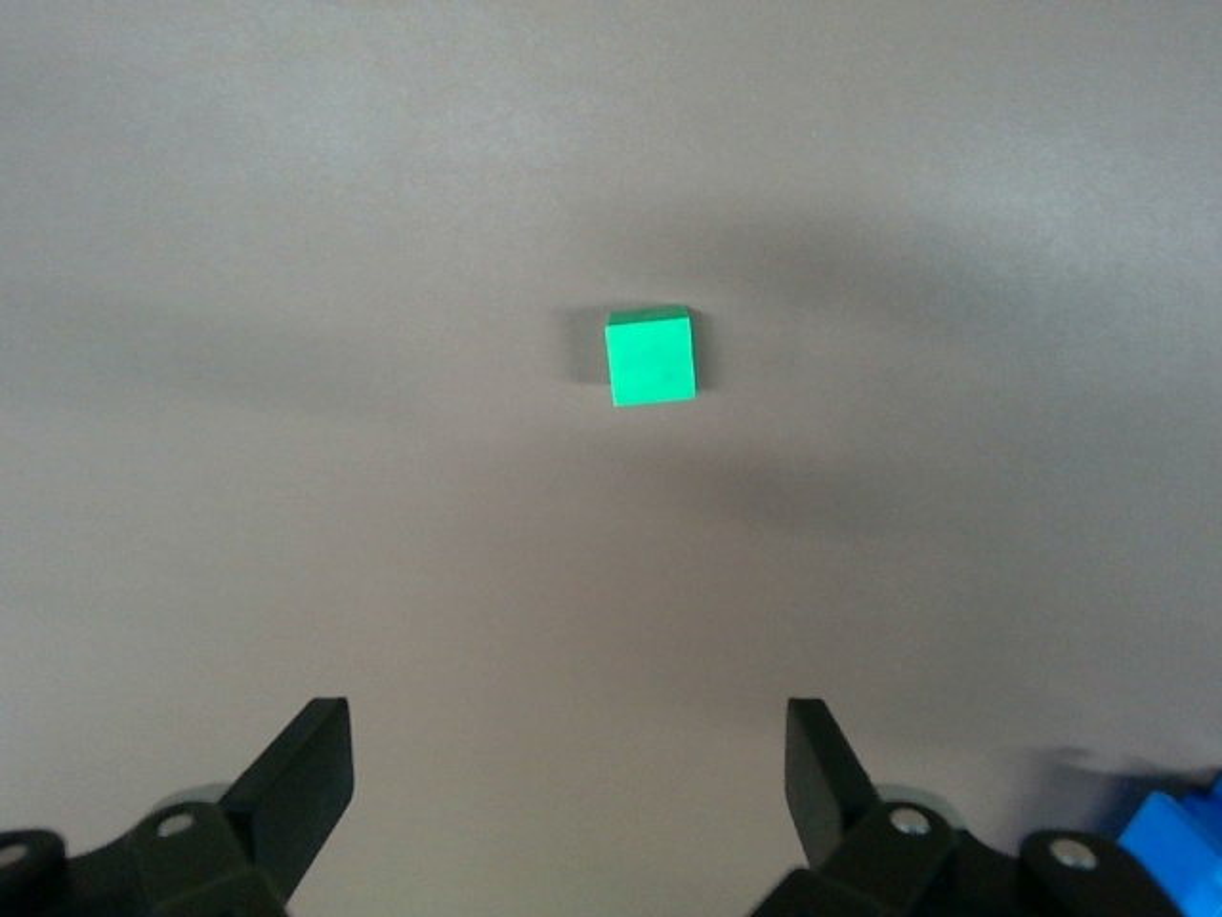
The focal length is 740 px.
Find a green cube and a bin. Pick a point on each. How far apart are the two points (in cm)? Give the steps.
Green cube: at (650, 360), depth ≈ 30.8 cm
Bin: at (1175, 843), depth ≈ 37.0 cm
Difference across the image ≈ 35.5 cm
Depth difference = 37.0 - 30.8 = 6.2 cm
Distance = √(difference across the image² + depth difference²) = √(35.5² + 6.2²) = 36.0 cm
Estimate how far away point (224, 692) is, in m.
0.419
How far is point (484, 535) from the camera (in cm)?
37.9
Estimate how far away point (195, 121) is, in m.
0.315
